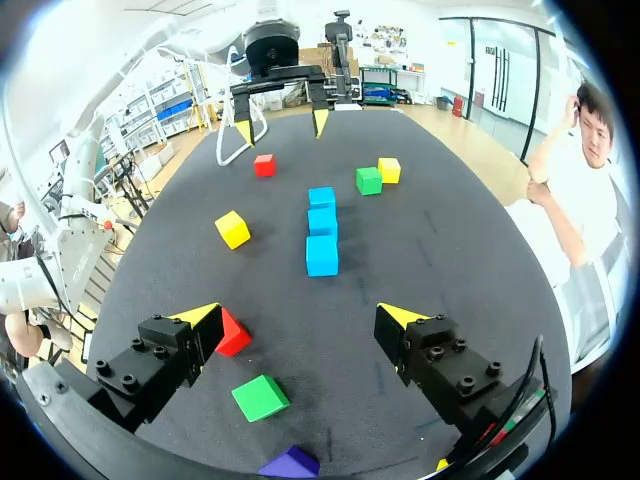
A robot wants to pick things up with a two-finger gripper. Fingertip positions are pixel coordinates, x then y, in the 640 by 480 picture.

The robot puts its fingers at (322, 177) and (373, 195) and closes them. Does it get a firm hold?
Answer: No

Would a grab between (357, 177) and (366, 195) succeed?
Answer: Yes

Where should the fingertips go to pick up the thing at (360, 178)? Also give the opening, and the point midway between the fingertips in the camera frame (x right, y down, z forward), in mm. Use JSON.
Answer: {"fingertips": [[352, 187], [384, 183]], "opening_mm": 52, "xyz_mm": [93, -71, 300]}

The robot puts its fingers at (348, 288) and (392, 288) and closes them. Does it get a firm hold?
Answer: No

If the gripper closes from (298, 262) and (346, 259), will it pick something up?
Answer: Yes

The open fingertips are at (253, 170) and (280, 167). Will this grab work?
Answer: Yes

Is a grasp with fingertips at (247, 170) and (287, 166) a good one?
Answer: Yes

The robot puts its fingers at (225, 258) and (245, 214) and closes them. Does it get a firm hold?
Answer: Yes

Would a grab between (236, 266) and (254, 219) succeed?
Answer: No

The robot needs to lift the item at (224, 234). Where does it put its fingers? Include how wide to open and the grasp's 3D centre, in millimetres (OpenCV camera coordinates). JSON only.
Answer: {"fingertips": [[217, 245], [252, 223]], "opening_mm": 54, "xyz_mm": [-91, 2, 260]}

